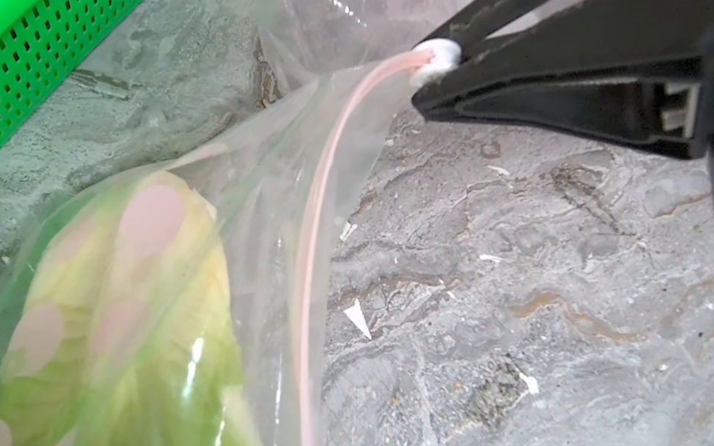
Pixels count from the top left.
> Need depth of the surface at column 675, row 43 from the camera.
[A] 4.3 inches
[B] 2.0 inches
[A] 4.3 inches
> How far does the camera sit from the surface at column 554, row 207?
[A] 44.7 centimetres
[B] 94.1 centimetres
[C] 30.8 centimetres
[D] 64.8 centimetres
[C] 30.8 centimetres
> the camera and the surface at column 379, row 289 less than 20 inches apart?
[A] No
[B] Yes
[B] Yes
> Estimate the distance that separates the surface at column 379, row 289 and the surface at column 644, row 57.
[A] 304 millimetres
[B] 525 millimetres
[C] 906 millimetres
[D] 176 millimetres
[D] 176 millimetres
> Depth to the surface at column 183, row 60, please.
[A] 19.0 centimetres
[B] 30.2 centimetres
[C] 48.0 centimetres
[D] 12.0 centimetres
[B] 30.2 centimetres
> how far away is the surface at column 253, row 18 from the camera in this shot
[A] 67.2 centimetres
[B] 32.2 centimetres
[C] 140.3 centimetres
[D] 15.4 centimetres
[B] 32.2 centimetres
